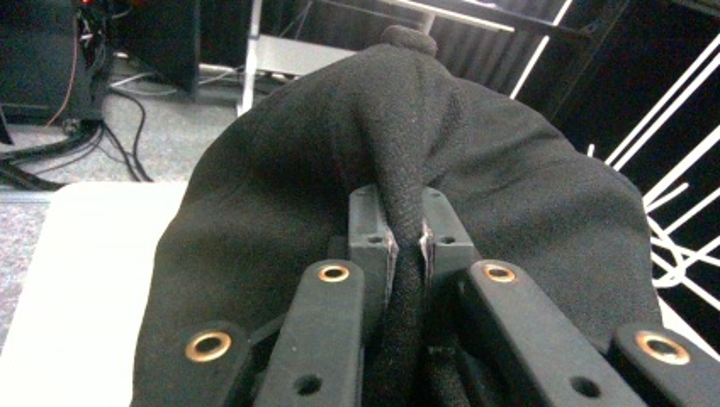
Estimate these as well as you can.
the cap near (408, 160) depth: 3.8 in
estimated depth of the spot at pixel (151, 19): 54.6 in
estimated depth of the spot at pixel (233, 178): 6.3 in
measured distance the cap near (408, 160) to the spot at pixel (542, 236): 2.4 in
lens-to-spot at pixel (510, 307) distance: 2.5 in
